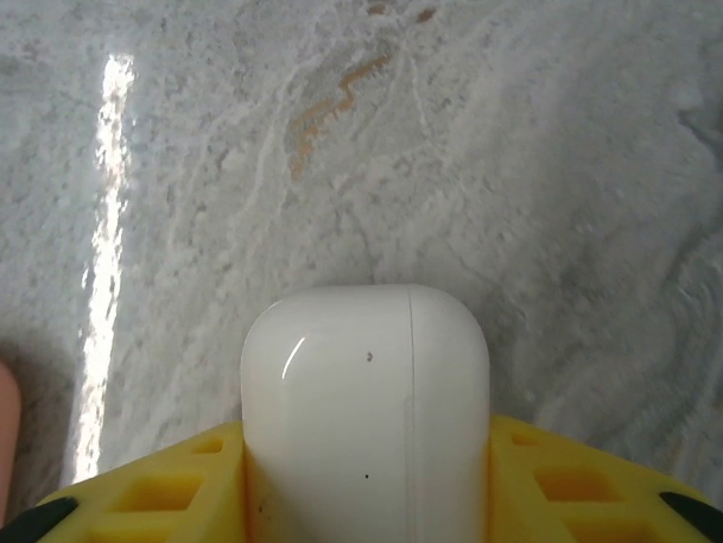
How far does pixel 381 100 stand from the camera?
10.0 centimetres

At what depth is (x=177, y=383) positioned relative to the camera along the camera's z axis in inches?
4.02

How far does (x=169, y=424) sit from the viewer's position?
0.10m

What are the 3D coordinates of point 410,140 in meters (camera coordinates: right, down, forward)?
(0.011, -0.029, 0.101)

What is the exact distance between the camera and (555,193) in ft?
0.34

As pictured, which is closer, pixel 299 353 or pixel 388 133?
pixel 299 353

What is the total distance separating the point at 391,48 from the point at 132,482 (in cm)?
9.5

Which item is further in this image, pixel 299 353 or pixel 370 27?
pixel 370 27

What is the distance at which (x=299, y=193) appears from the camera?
3.96 inches

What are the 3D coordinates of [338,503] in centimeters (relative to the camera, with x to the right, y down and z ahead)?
(-0.4, 3.6, 7.3)

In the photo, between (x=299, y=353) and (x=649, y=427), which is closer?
(x=299, y=353)

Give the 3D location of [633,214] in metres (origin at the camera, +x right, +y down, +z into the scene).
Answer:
(0.062, -0.013, 0.106)

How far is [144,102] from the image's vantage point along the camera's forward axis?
9.7cm

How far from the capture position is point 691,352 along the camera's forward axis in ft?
0.36

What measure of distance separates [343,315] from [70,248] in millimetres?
65

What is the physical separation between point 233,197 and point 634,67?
0.09m

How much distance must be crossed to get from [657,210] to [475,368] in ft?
0.21

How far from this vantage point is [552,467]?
71 millimetres

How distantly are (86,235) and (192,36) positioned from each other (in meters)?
0.05

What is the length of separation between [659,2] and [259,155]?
0.10 meters

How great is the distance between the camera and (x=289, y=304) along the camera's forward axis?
8.0 cm
